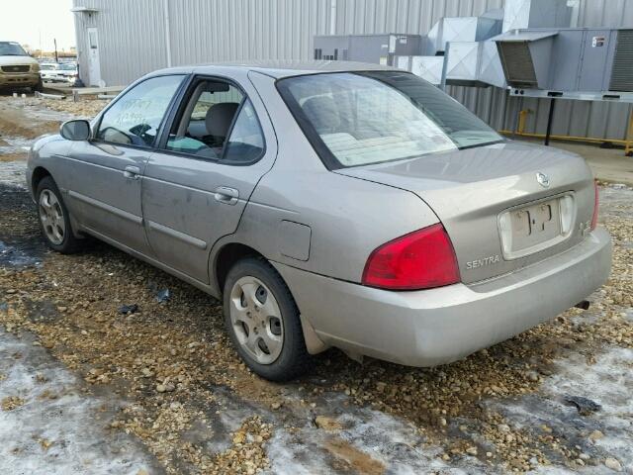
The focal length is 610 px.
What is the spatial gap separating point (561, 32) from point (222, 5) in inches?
503

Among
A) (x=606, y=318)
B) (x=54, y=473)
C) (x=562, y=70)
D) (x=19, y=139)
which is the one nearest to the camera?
(x=54, y=473)

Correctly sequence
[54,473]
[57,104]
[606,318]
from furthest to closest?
[57,104] → [606,318] → [54,473]

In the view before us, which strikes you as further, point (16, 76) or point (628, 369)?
point (16, 76)

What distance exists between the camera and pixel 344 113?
3.13 m

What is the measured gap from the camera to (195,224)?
3.33 meters

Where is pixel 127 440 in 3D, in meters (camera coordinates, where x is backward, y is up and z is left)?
(-2.67, -0.89, 0.83)

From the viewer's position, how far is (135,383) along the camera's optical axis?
3.15 meters

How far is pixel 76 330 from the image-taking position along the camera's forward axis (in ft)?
12.3

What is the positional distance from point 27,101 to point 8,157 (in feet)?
36.9

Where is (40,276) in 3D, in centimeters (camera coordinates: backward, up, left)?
(-461, -29, 208)

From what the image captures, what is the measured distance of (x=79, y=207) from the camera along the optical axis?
455cm

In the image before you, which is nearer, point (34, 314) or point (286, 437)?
point (286, 437)

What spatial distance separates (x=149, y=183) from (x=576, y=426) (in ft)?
8.63

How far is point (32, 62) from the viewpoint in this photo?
2200cm

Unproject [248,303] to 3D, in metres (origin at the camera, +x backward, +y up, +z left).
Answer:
(-3.14, -0.34, 0.35)

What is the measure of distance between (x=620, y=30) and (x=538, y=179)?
6.91 m

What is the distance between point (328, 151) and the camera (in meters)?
2.88

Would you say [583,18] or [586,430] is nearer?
[586,430]

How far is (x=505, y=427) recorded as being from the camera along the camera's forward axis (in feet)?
9.07

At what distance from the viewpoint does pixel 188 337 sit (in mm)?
3670

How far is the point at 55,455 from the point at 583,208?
2709 millimetres

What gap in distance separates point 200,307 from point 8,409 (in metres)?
1.44
